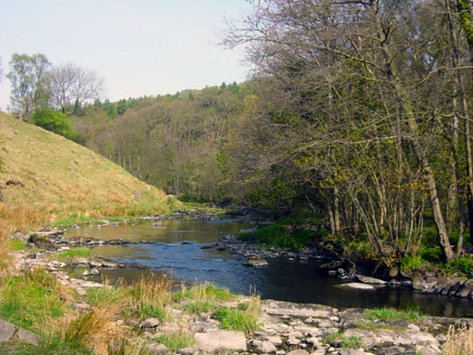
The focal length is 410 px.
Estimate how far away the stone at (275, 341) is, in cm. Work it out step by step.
Edges: (268, 336), (281, 344)
Physical size ≈ 28.8 cm
Size in pixels = sqrt((281 - 268)^2 + (344 - 336)^2) = 15 px
Distance = focal length * physical size / size in pixels = 410 * 28.8 / 15 = 787.2 cm
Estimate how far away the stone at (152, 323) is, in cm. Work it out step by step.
Edges: (142, 323), (160, 322)
Physical size ≈ 34.6 cm
Size in pixels = sqrt((160 - 142)^2 + (323 - 322)^2) = 18 px
Distance = focal length * physical size / size in pixels = 410 * 34.6 / 18 = 788.1 cm
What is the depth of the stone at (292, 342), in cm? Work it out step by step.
Edges: (286, 342), (300, 342)
Physical size ≈ 26.9 cm
Size in pixels = 300 - 286 = 14 px
Distance = focal length * physical size / size in pixels = 410 * 26.9 / 14 = 787.8 cm
